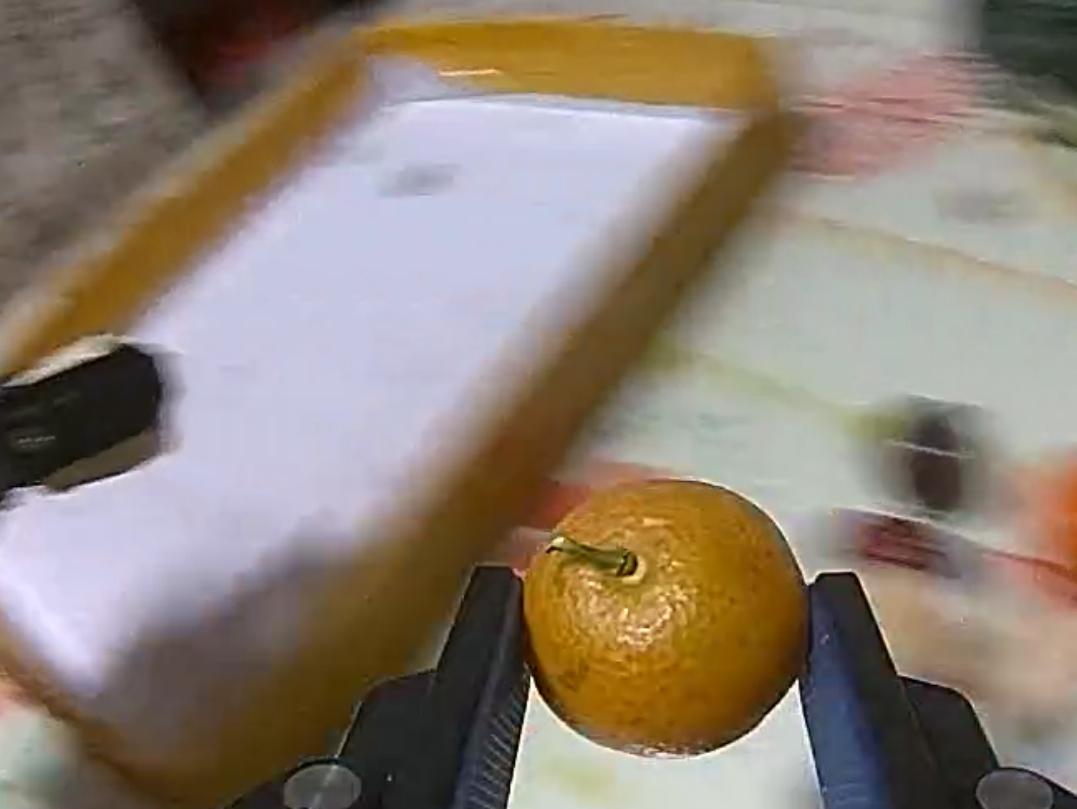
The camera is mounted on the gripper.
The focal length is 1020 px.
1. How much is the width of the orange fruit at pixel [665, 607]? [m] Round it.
It's about 0.03 m across.
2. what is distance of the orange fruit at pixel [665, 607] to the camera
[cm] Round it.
The depth is 11 cm.
